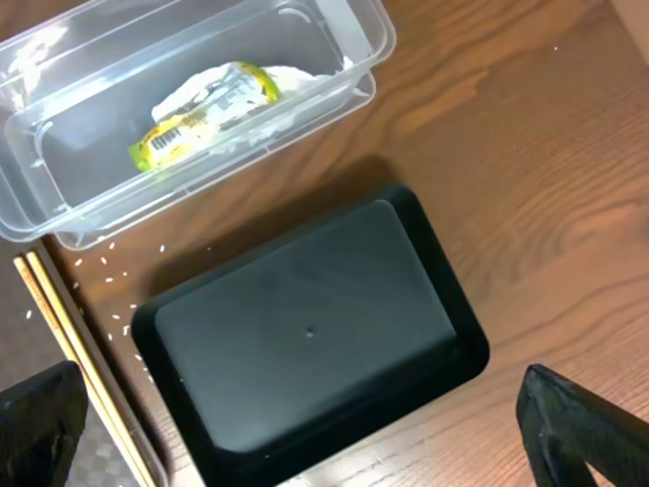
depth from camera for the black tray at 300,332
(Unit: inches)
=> Around 15.9 inches
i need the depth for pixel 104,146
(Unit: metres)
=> Around 0.388 metres
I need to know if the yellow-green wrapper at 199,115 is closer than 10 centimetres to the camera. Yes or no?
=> No
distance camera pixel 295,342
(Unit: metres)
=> Around 0.404 metres
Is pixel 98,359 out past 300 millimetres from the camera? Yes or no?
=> Yes
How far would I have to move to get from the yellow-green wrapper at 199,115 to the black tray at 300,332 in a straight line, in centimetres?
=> Around 21.2 centimetres
